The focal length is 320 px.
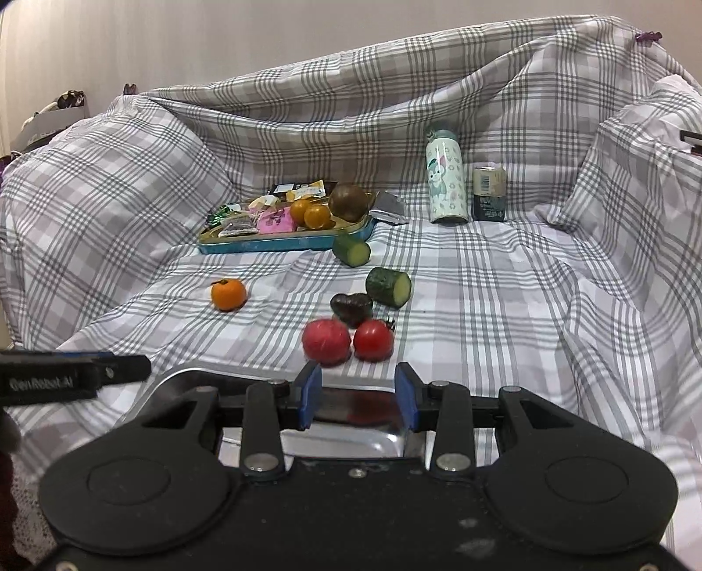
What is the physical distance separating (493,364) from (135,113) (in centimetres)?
82.5

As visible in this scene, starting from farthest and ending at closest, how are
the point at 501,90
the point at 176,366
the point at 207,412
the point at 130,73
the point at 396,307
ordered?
the point at 130,73 > the point at 501,90 > the point at 396,307 > the point at 176,366 > the point at 207,412

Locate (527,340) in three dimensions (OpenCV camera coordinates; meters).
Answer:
(0.152, 0.047, 0.270)

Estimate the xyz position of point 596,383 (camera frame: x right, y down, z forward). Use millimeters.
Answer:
(151, 60, 164)

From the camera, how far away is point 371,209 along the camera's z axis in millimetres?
514

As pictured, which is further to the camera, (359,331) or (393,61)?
(393,61)

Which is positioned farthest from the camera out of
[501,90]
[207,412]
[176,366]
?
[501,90]

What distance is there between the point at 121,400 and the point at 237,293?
183 millimetres

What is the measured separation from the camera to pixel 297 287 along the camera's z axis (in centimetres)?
39.5

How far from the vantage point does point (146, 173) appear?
1.618 feet

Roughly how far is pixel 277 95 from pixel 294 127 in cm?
8.1

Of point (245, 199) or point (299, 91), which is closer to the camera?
point (299, 91)

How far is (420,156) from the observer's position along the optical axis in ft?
1.92

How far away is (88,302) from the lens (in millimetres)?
389

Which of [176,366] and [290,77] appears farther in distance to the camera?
[290,77]

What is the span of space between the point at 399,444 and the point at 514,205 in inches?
18.50

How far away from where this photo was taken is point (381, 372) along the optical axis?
0.27 m

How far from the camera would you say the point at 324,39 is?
49.4cm

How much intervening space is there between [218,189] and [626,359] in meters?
0.73

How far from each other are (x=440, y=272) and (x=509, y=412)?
328 millimetres

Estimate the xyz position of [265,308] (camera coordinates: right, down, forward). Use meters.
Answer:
(-0.106, 0.022, 0.359)

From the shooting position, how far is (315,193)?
1.962ft

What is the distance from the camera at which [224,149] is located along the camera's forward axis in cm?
64.1
